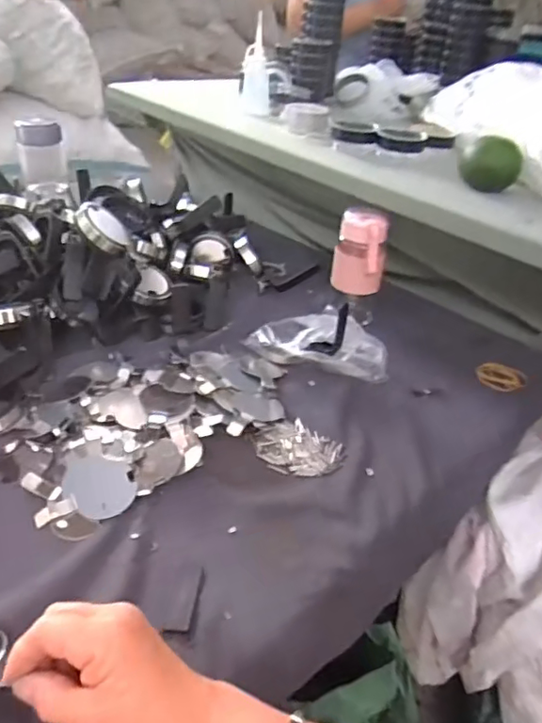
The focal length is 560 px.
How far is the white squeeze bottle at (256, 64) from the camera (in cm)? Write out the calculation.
Endpoints: (259, 10), (262, 117)
True size ~ 18.1 cm
Size in pixels = sqrt((262 - 259)**2 + (117 - 10)**2) = 107 px
Depth = focal length * true size / size in pixels = 560 * 18.1 / 107 = 94.7 cm
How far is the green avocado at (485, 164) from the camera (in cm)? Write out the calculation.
Endpoints: (457, 163), (523, 163)
True size ~ 8.0 cm
Size in pixels = 523 - 457 = 66 px
Depth = focal length * true size / size in pixels = 560 * 8.0 / 66 = 67.9 cm
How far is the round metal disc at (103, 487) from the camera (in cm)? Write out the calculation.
Endpoints: (61, 486), (136, 486)
True size ~ 6.7 cm
Size in pixels = 136 - 61 = 75 px
Depth = focal length * true size / size in pixels = 560 * 6.7 / 75 = 50.0 cm
